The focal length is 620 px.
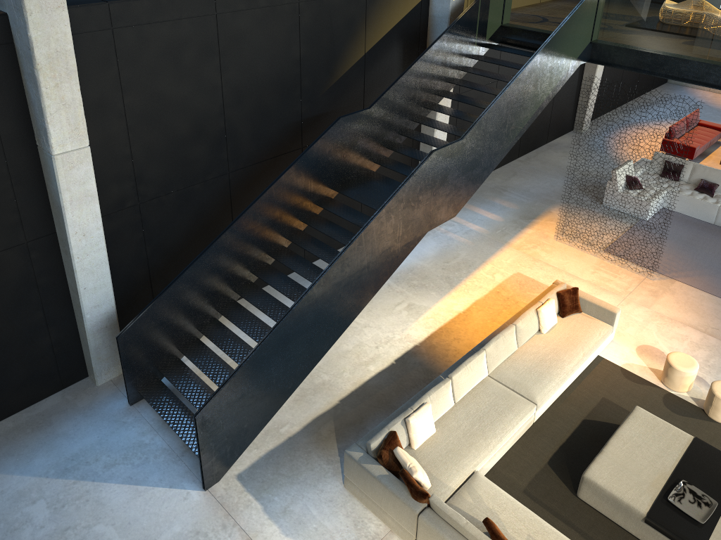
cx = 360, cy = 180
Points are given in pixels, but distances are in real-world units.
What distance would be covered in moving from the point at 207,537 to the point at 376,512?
5.79 ft

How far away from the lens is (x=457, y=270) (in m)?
10.9

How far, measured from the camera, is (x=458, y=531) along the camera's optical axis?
5830 millimetres

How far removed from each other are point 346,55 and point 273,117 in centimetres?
165

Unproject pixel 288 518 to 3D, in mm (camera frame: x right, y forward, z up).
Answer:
(-769, 6581, -3613)

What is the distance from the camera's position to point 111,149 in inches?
298

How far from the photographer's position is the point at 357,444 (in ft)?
22.1

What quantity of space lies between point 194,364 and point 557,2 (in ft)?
35.7

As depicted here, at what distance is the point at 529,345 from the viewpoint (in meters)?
8.57

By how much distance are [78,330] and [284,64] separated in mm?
4599

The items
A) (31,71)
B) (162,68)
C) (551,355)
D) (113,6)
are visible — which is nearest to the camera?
(31,71)

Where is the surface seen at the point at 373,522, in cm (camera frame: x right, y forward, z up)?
(14, 656, -364)

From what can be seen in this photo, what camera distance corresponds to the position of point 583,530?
6.52 meters

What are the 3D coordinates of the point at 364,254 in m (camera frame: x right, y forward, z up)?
(0.05, 7.58, -0.92)

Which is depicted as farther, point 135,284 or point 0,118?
point 135,284

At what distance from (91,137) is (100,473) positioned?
3.87m

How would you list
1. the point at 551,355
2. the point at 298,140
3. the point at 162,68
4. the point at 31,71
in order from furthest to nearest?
the point at 298,140
the point at 551,355
the point at 162,68
the point at 31,71

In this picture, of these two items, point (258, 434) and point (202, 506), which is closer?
point (202, 506)

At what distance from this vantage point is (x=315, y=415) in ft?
25.8

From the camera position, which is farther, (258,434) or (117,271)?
(117,271)

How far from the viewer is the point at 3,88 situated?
649cm

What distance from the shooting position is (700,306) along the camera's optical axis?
10094 mm

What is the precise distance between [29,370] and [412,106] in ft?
21.8
